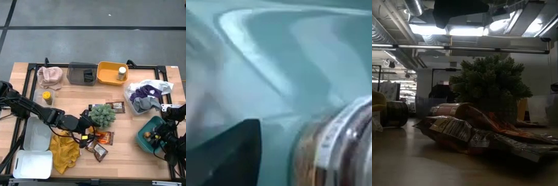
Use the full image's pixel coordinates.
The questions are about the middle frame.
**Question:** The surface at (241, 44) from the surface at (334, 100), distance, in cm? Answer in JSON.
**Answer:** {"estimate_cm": 3.4}

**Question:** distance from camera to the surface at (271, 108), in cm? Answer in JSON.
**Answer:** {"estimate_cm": 12.5}

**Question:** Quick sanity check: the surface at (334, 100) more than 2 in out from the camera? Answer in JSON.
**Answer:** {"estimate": true}

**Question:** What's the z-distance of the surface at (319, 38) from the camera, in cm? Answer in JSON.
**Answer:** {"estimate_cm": 13.0}

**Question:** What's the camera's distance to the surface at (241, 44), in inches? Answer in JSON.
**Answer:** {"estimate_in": 5.0}

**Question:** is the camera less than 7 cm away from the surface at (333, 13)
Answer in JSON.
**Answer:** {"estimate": false}

